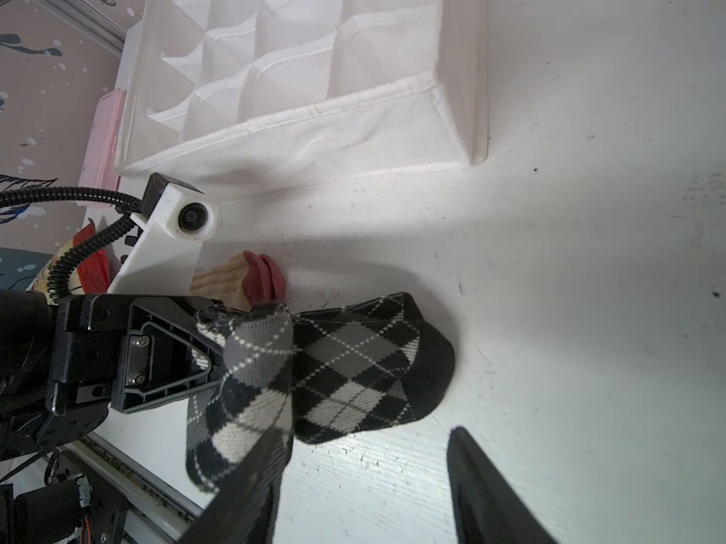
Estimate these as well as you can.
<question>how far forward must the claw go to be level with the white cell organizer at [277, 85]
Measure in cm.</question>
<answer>21.1 centimeters</answer>
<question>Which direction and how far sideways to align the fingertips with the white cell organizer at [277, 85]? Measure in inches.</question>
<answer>Left 2.6 inches</answer>
